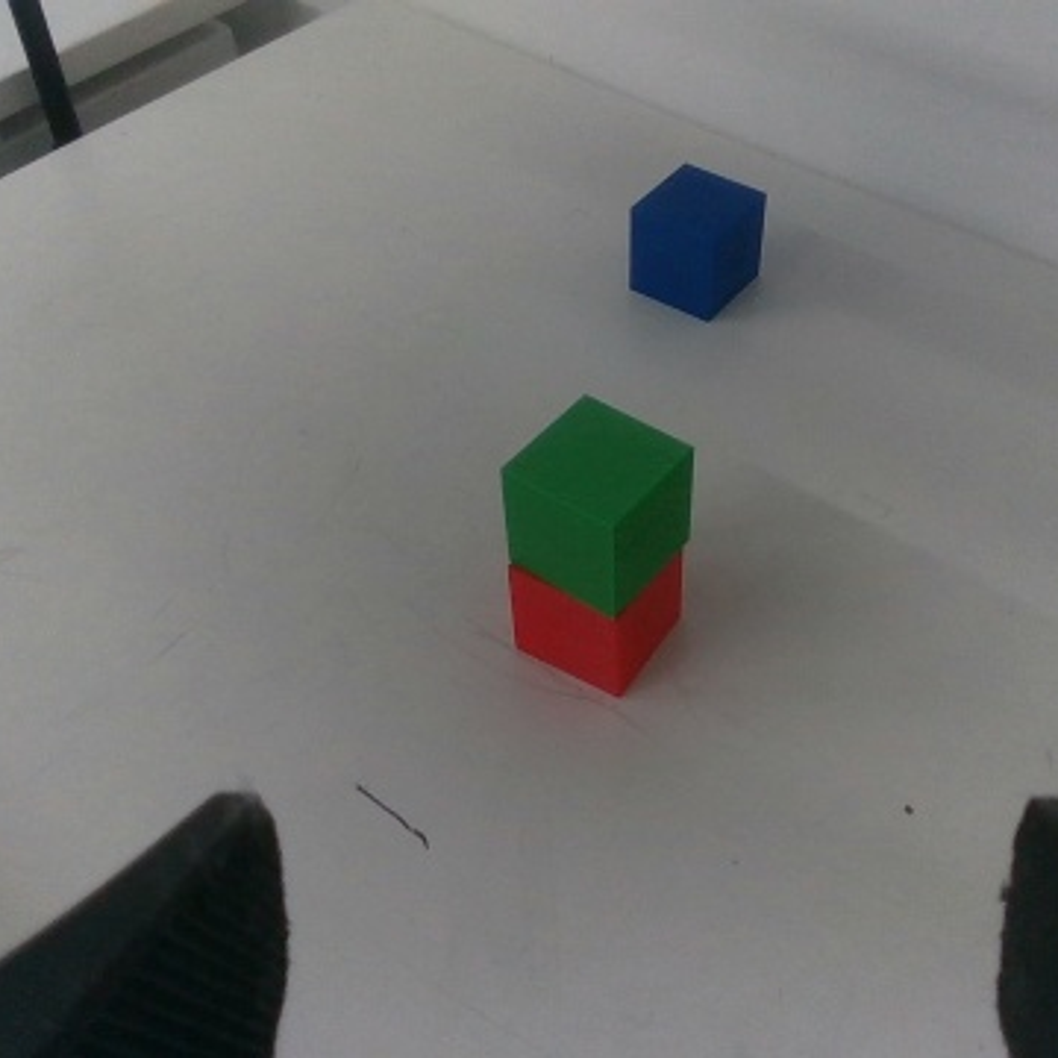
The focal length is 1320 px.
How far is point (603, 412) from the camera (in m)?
0.488
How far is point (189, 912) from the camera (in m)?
0.094
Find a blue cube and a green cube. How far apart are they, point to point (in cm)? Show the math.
Blue cube: at (700, 210), depth ≈ 65.9 cm
Green cube: at (595, 483), depth ≈ 46.3 cm
Gap in the image plane ≈ 15.5 cm
Depth gap = 65.9 − 46.3 = 19.6 cm
Total distance = √(gap in the image plane² + depth gap²) = √(15.5² + 19.6²) = 25.0 cm
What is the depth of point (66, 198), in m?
0.766
